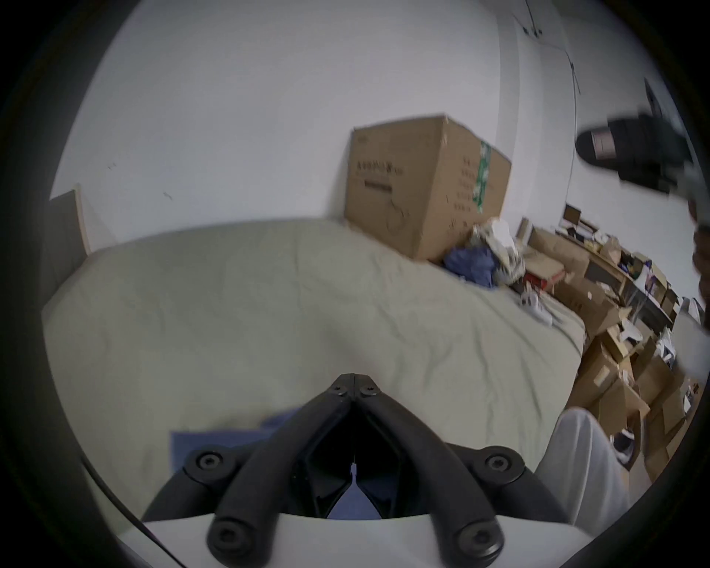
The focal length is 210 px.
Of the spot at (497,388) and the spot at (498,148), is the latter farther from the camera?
Yes.

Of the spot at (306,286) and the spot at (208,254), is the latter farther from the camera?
Yes.

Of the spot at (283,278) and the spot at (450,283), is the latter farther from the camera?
Yes.

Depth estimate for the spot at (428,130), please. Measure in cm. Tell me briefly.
Somewhere near 53.2 cm.

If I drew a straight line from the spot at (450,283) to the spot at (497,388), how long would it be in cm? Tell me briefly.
About 36.9 cm, straight-line.

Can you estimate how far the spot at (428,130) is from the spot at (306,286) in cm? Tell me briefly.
Just about 61.2 cm.

